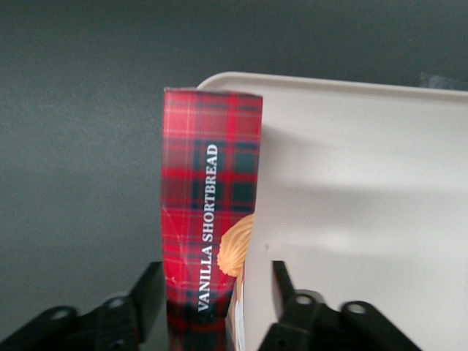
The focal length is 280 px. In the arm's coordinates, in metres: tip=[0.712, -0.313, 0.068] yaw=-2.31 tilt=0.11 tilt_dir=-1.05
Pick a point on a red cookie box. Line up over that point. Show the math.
Red cookie box: at (210, 212)
Spot straight below the gripper: (215, 270)
Error right in the image ≈ 0.000 m
Error up in the image ≈ 0.041 m
Image right, in the arm's axes = (cos(yaw), sin(yaw)) = (cos(-2.31), sin(-2.31)) = (-0.674, -0.739)
Image up, in the arm's axes = (-sin(yaw), cos(yaw)) = (0.739, -0.674)
Move = error right × image right + error up × image up = 0.000 × (-0.674, -0.739) + 0.041 × (0.739, -0.674) = (0.030, -0.028) m
Target = tip + move = (0.712, -0.313) + (0.030, -0.028) = (0.742, -0.341) m
Length of the move = √(0.030² + (-0.028)²) = 0.041 m
Lined up already (within 0.02 m)? 0.041 ≥ 0.02, so no
